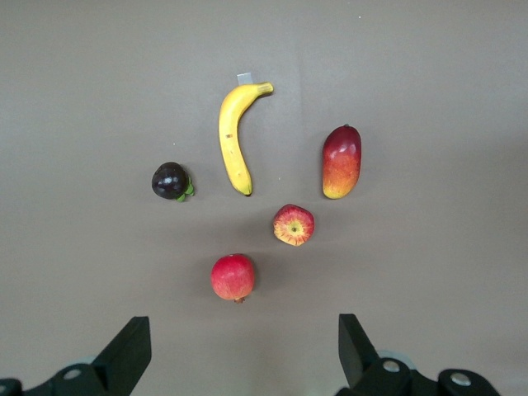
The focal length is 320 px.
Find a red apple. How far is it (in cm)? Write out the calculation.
Position in the image: (294, 224)
Edges: (274, 216), (312, 233)
Span in the image = sqrt((312 - 274)^2 + (233 - 216)^2) = 42 px
True span: about 6.8 cm
Distance from the camera = focal length * true span / span in the image = 320 * 6.8 / 42 = 51.8 cm
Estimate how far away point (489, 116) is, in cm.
54.7
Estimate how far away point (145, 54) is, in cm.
53.2
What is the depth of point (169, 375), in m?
0.64
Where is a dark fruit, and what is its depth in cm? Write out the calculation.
Position in the image: (171, 181)
Edges: (160, 165), (181, 201)
Span in the image = sqrt((181 - 160)^2 + (201 - 165)^2) = 42 px
True span: about 7.1 cm
Distance from the camera = focal length * true span / span in the image = 320 * 7.1 / 42 = 54.1 cm
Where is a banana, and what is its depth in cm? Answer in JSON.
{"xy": [239, 99], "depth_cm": 51.5}
